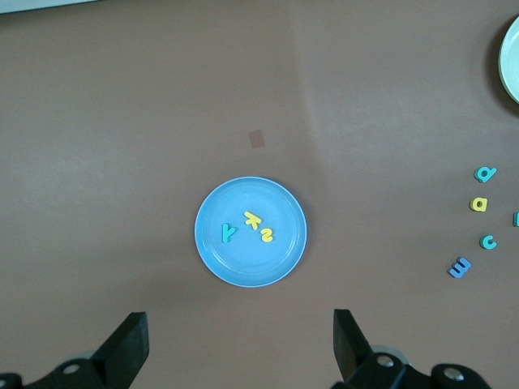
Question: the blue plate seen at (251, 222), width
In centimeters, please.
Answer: around 19.7 cm

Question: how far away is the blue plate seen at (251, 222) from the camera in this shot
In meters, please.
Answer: around 0.568 m

